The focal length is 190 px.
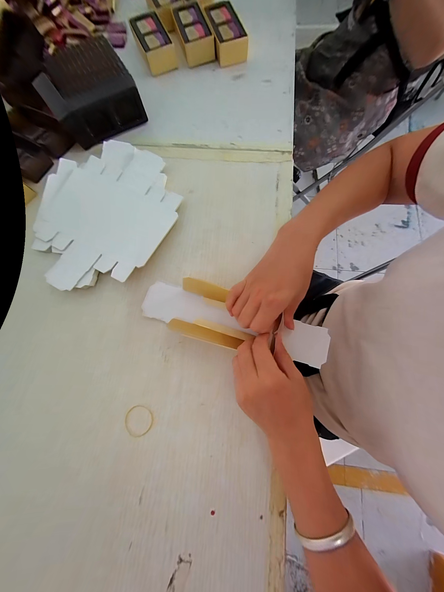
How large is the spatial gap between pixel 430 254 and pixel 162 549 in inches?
16.59

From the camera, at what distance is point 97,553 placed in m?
0.207

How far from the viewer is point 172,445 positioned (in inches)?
9.19

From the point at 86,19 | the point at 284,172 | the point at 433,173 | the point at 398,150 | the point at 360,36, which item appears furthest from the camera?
the point at 360,36

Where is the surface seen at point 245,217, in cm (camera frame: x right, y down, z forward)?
(3.7, -12.5, 30.0)

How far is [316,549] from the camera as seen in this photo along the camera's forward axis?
0.161 meters

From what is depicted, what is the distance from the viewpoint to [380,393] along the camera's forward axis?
0.195 meters

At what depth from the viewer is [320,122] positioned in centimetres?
57.9

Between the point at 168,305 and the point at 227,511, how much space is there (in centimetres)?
24.8

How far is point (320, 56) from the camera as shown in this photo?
56.4 cm

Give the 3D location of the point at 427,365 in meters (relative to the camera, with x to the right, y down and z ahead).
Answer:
(0.178, 0.060, 0.164)

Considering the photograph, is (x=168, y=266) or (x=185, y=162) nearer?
(x=168, y=266)

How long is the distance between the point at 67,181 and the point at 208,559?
53.5 centimetres

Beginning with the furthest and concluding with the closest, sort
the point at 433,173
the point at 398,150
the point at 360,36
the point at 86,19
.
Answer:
the point at 360,36
the point at 86,19
the point at 398,150
the point at 433,173

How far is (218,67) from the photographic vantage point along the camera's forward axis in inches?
14.56

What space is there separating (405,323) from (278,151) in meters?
0.314

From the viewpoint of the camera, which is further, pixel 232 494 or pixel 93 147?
pixel 93 147

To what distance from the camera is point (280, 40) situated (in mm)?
374

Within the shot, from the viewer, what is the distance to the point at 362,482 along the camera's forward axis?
0.785 m

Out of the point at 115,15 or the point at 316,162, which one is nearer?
the point at 115,15

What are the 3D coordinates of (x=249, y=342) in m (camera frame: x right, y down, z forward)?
(0.032, 0.053, 0.215)

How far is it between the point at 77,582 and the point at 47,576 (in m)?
0.037

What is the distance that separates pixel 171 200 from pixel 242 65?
324mm
